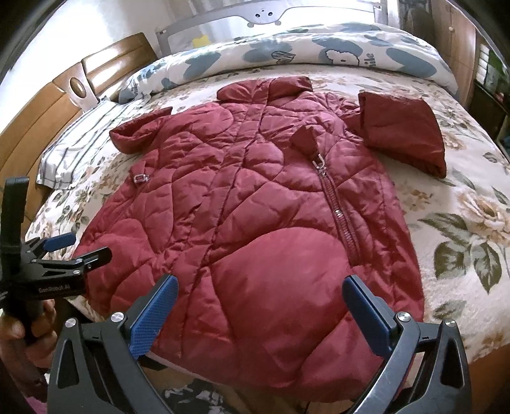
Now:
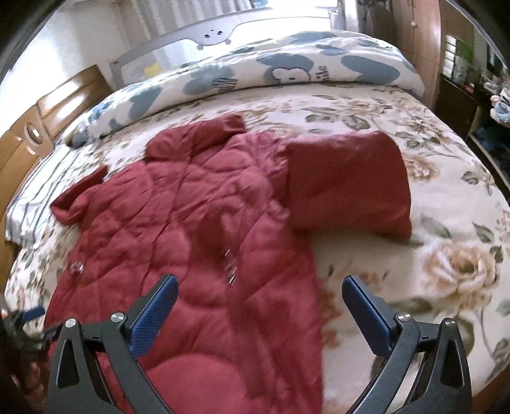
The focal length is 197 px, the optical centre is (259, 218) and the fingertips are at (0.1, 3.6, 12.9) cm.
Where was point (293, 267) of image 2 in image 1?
[373, 166]
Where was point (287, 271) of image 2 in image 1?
[369, 167]
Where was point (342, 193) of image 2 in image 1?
[399, 129]
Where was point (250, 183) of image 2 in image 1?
[328, 119]
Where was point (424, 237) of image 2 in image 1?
[455, 182]
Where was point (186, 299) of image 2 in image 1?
[284, 185]
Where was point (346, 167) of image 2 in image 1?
[401, 113]
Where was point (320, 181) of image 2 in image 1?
[385, 118]
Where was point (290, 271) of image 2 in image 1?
[371, 168]
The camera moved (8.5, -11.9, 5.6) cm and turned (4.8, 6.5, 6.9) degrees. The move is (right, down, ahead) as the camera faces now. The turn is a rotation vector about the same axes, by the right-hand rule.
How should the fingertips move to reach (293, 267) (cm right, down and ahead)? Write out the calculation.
In image 1: (373, 166)
Lens distortion: too large to triangulate
Depth by eye ≈ 19.3 cm
Right of the camera ≈ 3.5 cm
Down from the camera ≈ 5.0 cm
Offset = (right, down, depth) - fingertips = (3.5, 5.0, 19.3) - (0.1, 3.6, 12.9) = (3.4, 1.4, 6.4) cm
Between the fingers? no
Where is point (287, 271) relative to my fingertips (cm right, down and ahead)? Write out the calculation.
In image 1: (369, 167)
Lens distortion: too large to triangulate
Depth by eye ≈ 19.2 cm
Right of the camera ≈ 2.8 cm
Down from the camera ≈ 5.4 cm
Offset = (right, down, depth) - fingertips = (2.8, 5.4, 19.2) - (0.1, 3.6, 12.9) = (2.7, 1.8, 6.3) cm
Between the fingers? no
